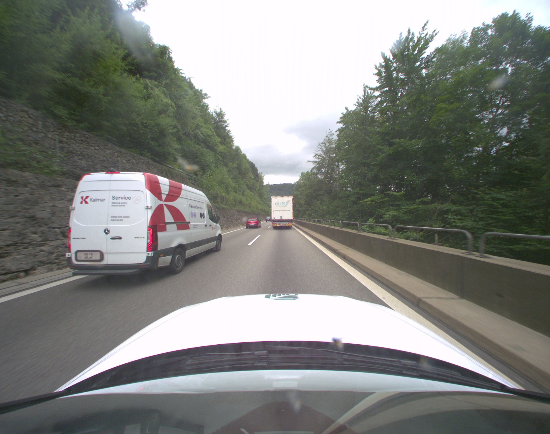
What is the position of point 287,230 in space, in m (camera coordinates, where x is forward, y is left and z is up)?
(23.01, -0.98, -1.60)

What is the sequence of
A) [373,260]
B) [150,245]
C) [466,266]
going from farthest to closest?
[373,260] → [150,245] → [466,266]

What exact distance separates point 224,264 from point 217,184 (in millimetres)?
25238

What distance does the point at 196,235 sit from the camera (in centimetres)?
678

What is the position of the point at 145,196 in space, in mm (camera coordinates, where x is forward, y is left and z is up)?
(4408, 2850, 411)

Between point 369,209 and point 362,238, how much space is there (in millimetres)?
14872

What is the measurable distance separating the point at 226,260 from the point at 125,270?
142 inches

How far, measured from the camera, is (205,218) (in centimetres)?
779

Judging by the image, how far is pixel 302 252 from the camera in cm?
858

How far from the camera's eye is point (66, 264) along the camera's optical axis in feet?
10.9

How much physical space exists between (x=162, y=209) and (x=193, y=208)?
1759mm

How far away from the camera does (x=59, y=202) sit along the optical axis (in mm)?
3362

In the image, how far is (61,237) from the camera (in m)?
3.34

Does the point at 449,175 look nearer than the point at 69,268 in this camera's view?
No

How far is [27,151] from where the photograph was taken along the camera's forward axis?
20.4 ft

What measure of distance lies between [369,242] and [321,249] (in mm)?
2710

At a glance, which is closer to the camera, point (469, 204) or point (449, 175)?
point (469, 204)

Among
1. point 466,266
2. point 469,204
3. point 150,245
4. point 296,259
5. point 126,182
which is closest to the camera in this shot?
point 466,266

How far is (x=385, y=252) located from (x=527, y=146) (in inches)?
427

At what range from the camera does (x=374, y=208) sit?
19764 millimetres

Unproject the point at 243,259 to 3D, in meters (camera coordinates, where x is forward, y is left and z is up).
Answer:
(7.36, 1.27, -1.53)

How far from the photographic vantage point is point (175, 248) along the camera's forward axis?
540cm

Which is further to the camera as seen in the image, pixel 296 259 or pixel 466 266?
pixel 296 259
